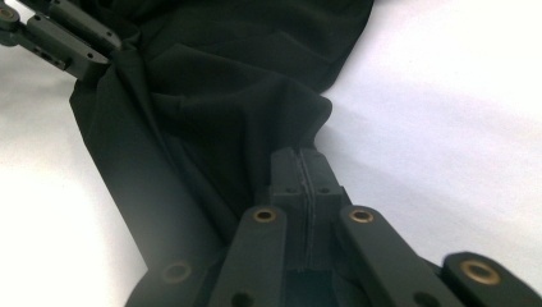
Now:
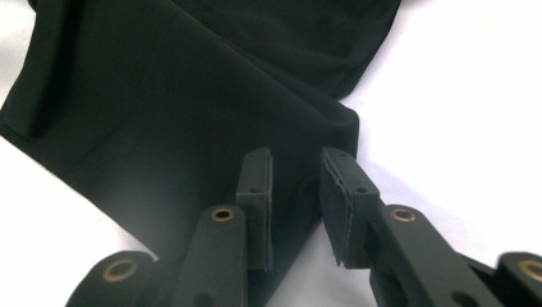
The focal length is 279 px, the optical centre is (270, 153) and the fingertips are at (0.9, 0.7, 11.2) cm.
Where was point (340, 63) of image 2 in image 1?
[321, 60]
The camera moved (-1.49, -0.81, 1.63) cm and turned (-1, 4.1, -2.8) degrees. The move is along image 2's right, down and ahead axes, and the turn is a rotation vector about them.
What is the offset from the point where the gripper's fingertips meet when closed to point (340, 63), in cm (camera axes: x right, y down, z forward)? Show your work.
In image 1: (321, 60)
Lens distortion: small
Without the rotation = (321, 60) rotated by (1, -4.1, 2.8) degrees = (305, 58)
Disparity in x = 305 - 340 = -35 px
Pixels from centre = 305 - 270 = 35 px
Depth = (focal length * move right - pixels from centre * move ahead) / disparity = (279 * (-1.49) - 35 * 1.63) / (-35) = (-415.71 - 57.05) / (-35) = -472.76 / (-35) = 13.5 cm
Right of the camera = (x - centre x) * depth / focal length = (340 - 270) * 13.5 / 279 = 3.4 cm
Down from the camera = (y - centre y) * depth / focal length = (63 - 153) * 13.5 / 279 = -4.4 cm
From the fingertips = (right, down, depth) - fingertips = (3.4, -4.4, 13.5) - (0.9, 0.7, 11.2) = (2.5, -5.1, 2.3) cm
Is that point where the fingertips would close? no
